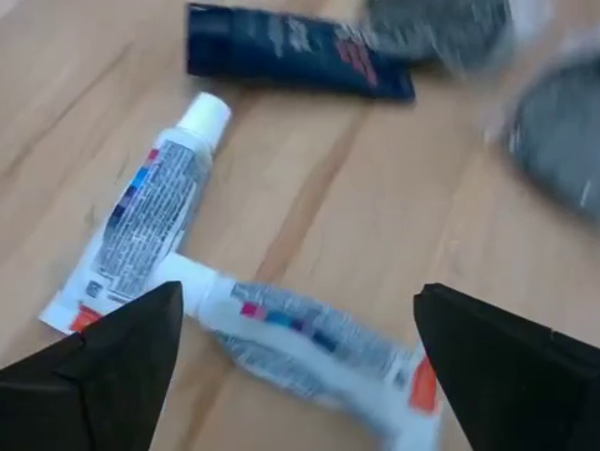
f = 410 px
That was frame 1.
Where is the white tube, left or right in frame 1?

left

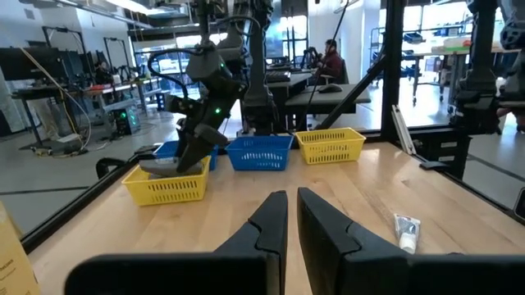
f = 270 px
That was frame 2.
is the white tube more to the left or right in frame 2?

right

